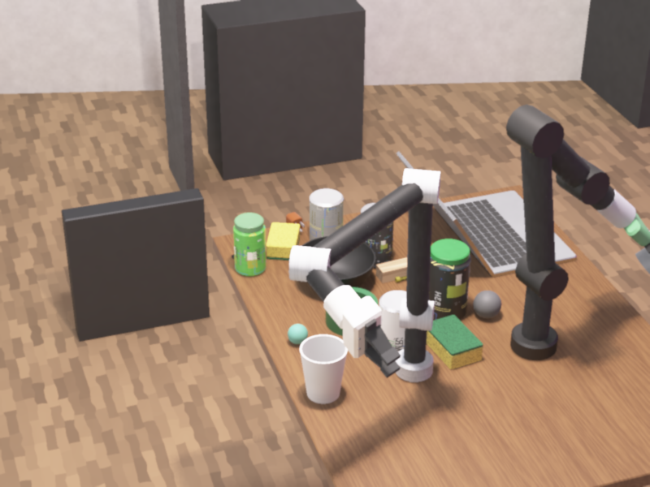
### Camera-wise, the point at [360, 335] or the ball near [487, 304], which is closer?
The point at [360, 335]

### i need the depth for the jar near [449, 277]
Approx. 2.53 m

### depth of the laptop near [493, 229]
Approx. 2.88 m

### How much further from the lens than the point at [383, 301] is the point at [331, 10]?
Approx. 2.27 m

